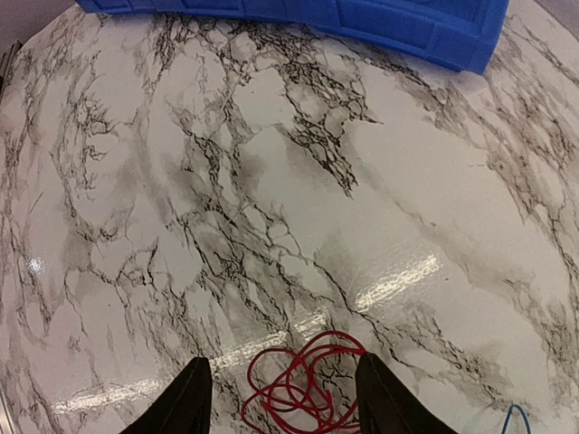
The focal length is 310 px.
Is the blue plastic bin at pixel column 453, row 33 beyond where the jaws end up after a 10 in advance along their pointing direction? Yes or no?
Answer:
No
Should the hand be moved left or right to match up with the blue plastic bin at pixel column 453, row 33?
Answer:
Right
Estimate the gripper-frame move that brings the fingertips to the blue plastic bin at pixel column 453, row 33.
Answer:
Right by 4.2 in, then up by 4.8 in, then forward by 4.9 in
